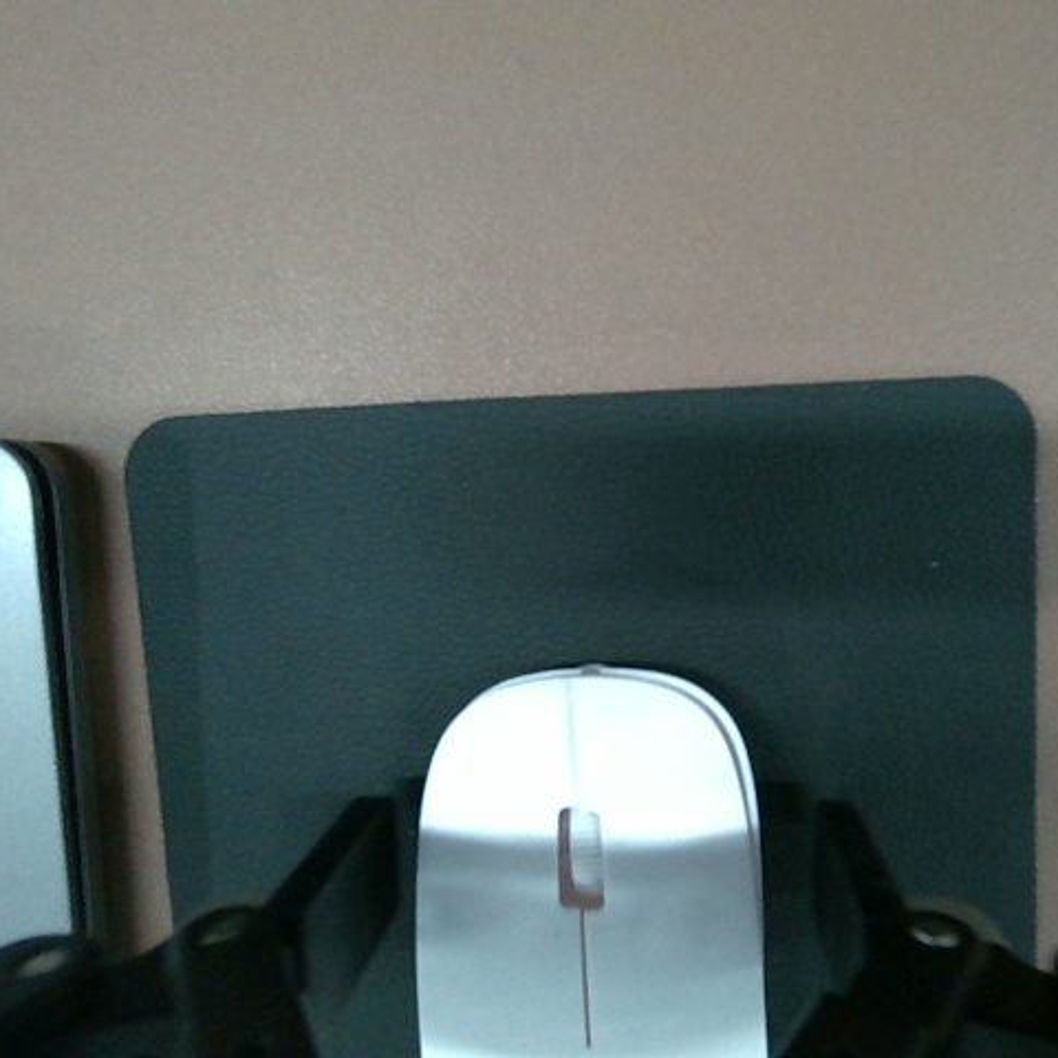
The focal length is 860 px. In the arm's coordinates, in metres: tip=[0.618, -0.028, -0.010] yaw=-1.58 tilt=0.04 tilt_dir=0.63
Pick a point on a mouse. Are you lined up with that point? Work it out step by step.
Mouse: at (589, 860)
Going straight down, the gripper lands at: (603, 861)
Error right in the image ≈ 0.001 m
Error up in the image ≈ 0.013 m
Image right, in the arm's axes = (cos(yaw), sin(yaw)) = (cos(-1.58), sin(-1.58)) = (-0.009, -1.000)
Image up, in the arm's axes = (-sin(yaw), cos(yaw)) = (1.000, -0.009)
Move = error right · image right + error up · image up = 0.001 · (-0.009, -1.000) + 0.013 · (1.000, -0.009) = (0.013, -0.001) m
Goal = tip + move = (0.618, -0.028) + (0.013, -0.001) = (0.631, -0.029) m
Distance to move = √(0.013² + (-0.001)²) = 0.013 m
Lined up (within 0.02 m)? 0.013 < 0.02, so yes
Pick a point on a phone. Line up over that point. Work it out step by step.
Phone: at (20, 871)
Going straight down, the gripper lands at: (603, 861)
Error right in the image ≈ -0.100 m
Error up in the image ≈ 0.007 m
Image right, in the arm's axes = (cos(yaw), sin(yaw)) = (cos(-1.58), sin(-1.58)) = (-0.009, -1.000)
Image up, in the arm's axes = (-sin(yaw), cos(yaw)) = (1.000, -0.009)
Move = error right · image right + error up · image up = -0.100 · (-0.009, -1.000) + 0.007 · (1.000, -0.009) = (0.008, 0.100) m
Goal = tip + move = (0.618, -0.028) + (0.008, 0.100) = (0.626, 0.072) m
Distance to move = √(0.008² + 0.100²) = 0.100 m
Lined up before the move (within 0.02 m)? 0.100 ≥ 0.02, so no
